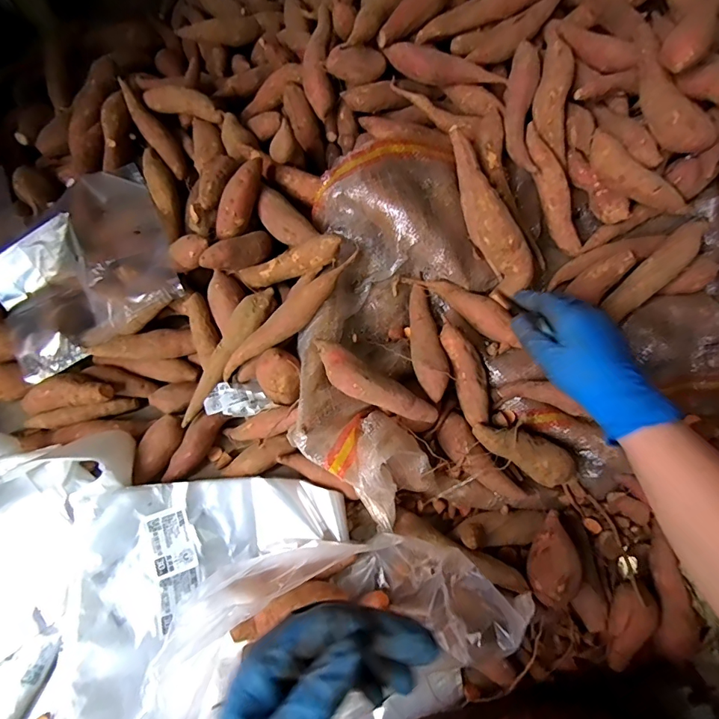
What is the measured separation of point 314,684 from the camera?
20.2 cm

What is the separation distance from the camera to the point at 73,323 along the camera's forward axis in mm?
508

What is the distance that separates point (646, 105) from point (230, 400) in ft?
1.710

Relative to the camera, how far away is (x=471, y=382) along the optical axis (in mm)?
429

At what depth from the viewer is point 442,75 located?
50.9cm

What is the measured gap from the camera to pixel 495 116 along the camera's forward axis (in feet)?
1.621

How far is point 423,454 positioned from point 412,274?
7.78 inches

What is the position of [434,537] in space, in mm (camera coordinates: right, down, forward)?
(71, 169, 416)

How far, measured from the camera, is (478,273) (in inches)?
18.49

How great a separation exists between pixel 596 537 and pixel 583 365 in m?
0.202

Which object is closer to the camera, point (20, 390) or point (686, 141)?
point (686, 141)

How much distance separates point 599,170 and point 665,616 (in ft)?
1.423

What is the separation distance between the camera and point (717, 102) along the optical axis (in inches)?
16.87

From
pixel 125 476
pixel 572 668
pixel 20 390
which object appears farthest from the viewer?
pixel 20 390

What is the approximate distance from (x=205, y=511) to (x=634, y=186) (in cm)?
53.5

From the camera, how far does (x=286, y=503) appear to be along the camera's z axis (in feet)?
1.455

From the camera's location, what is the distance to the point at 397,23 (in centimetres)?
50.7

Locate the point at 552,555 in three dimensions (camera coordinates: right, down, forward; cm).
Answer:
(17.2, 17.4, 38.9)

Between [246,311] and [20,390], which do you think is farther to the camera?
[20,390]

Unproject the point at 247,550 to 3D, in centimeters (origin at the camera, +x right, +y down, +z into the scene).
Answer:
(-11.2, 19.1, 43.8)

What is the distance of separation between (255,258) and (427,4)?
354mm

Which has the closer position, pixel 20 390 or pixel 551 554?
pixel 551 554

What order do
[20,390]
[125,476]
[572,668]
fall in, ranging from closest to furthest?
[572,668]
[125,476]
[20,390]
